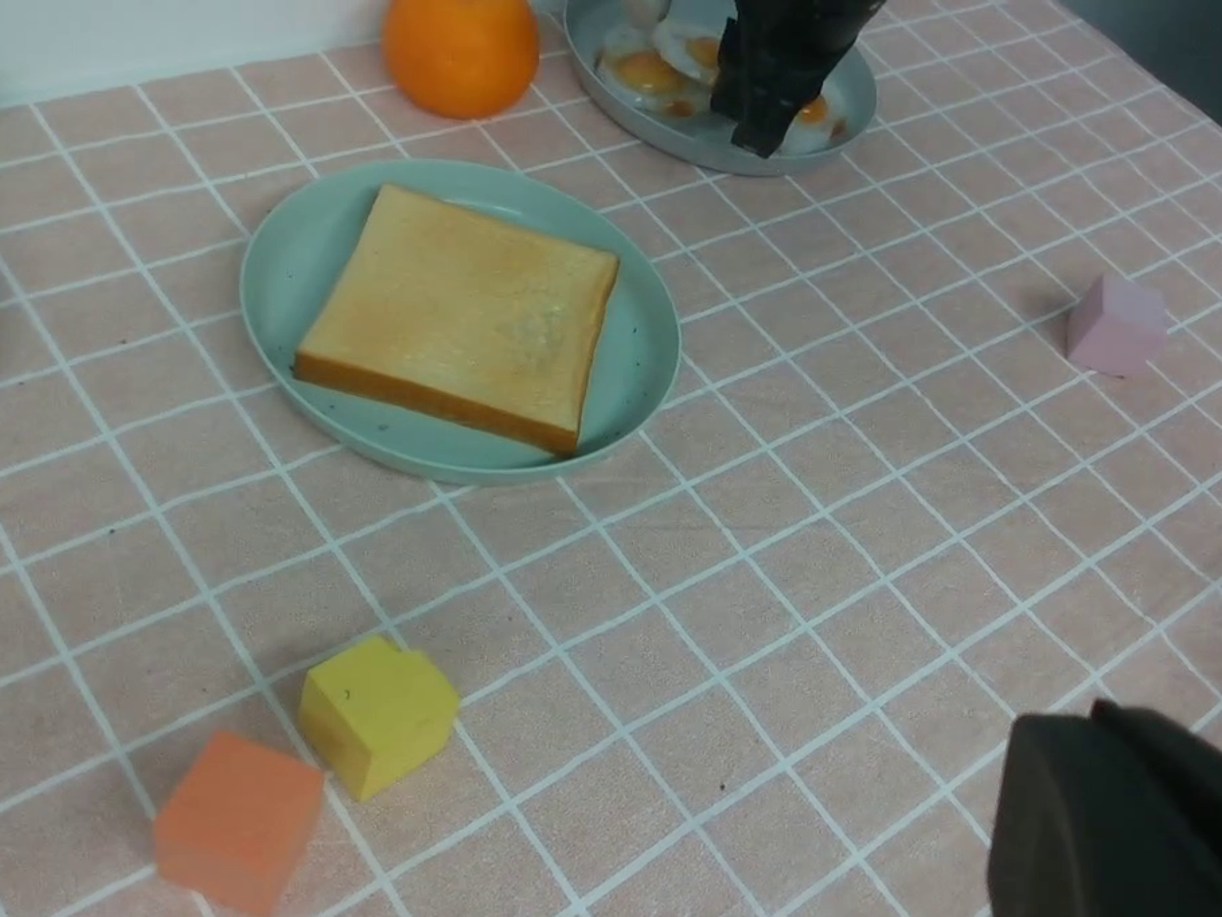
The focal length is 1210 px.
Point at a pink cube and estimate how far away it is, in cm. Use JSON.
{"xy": [1119, 324], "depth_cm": 63.8}
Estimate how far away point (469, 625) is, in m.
0.455
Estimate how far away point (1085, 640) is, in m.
0.535
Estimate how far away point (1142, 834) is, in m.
0.094
